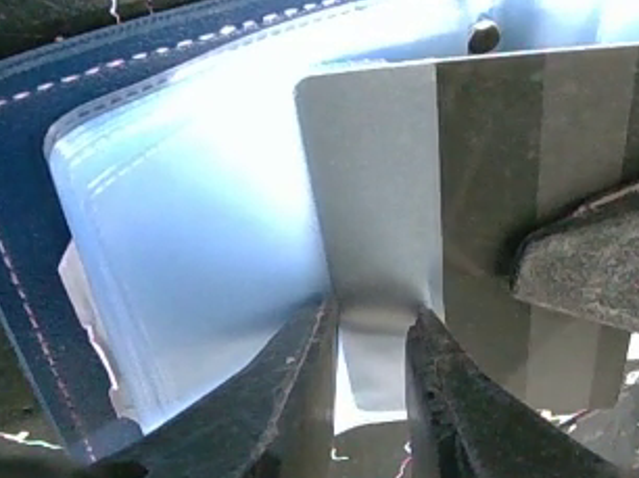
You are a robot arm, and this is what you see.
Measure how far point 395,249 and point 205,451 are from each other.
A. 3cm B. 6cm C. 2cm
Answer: B. 6cm
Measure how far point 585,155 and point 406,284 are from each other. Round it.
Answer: 4cm
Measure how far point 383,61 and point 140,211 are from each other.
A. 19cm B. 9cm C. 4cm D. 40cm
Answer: C. 4cm
